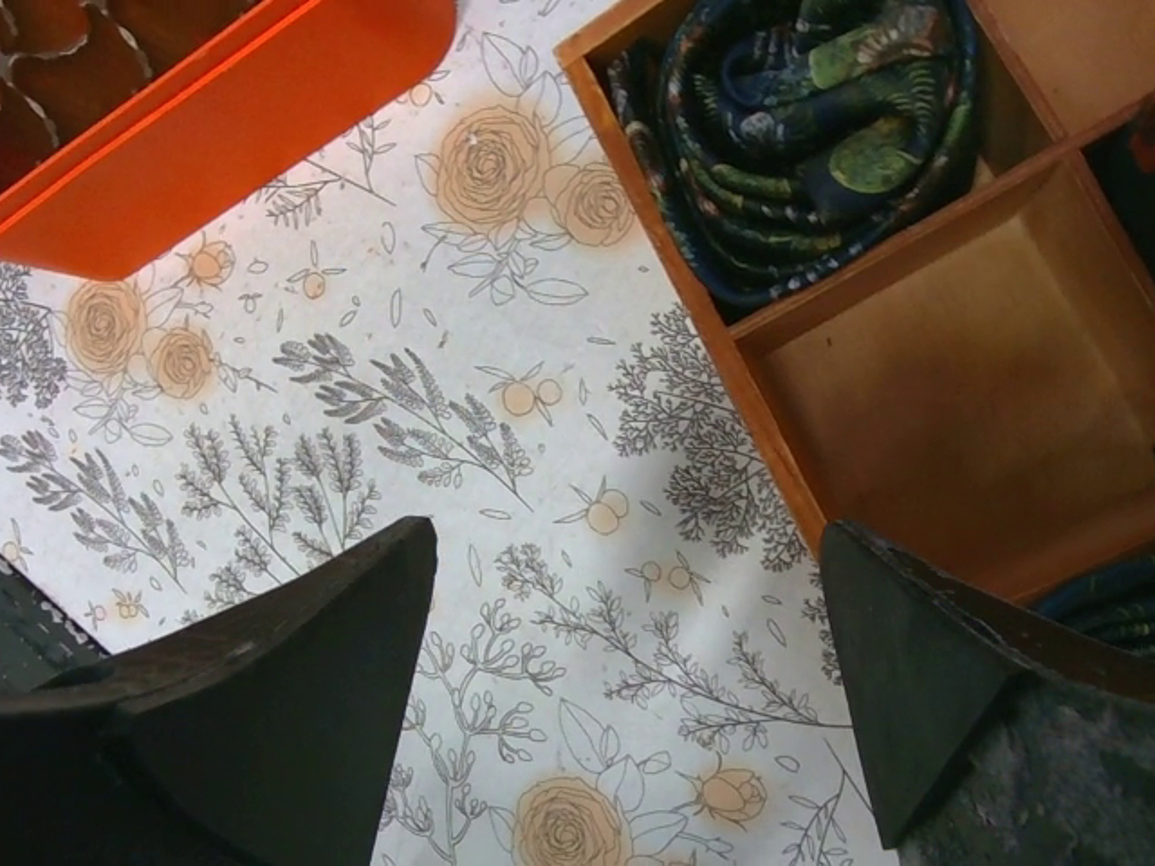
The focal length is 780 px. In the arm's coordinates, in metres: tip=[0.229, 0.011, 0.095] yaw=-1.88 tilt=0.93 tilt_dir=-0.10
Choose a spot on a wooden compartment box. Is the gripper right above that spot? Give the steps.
Wooden compartment box: pixel (964, 386)
Going straight down, the gripper lands at: (712, 508)
Gap right in the image ≈ 0.072 m
Gap up in the image ≈ 0.035 m
Image right, in the arm's axes = (cos(yaw), sin(yaw)) = (cos(-1.88), sin(-1.88)) = (-0.304, -0.953)
Image up, in the arm's axes = (-sin(yaw), cos(yaw)) = (0.953, -0.304)
Move = gap right · image right + gap up · image up = 0.072 · (-0.304, -0.953) + 0.035 · (0.953, -0.304) = (0.011, -0.079) m
Target = tip + move = (0.229, 0.011) + (0.011, -0.079) = (0.240, -0.068) m
Length of the move = √(0.011² + (-0.079)²) = 0.080 m
Lined up (within 0.02 m)? 0.080 ≥ 0.02, so no
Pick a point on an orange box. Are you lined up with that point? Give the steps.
Orange box: pixel (311, 62)
Going straight down, the gripper lands at: (712, 508)
Gap right in the image ≈ -0.115 m
Gap up in the image ≈ 0.136 m
Image right, in the arm's axes = (cos(yaw), sin(yaw)) = (cos(-1.88), sin(-1.88)) = (-0.304, -0.953)
Image up, in the arm's axes = (-sin(yaw), cos(yaw)) = (0.953, -0.304)
Move = gap right · image right + gap up · image up = -0.115 · (-0.304, -0.953) + 0.136 · (0.953, -0.304) = (0.165, 0.068) m
Target = tip + move = (0.229, 0.011) + (0.165, 0.068) = (0.394, 0.079) m
Length of the move = √(0.165² + 0.068²) = 0.178 m
Lined up (within 0.02 m)? 0.178 ≥ 0.02, so no
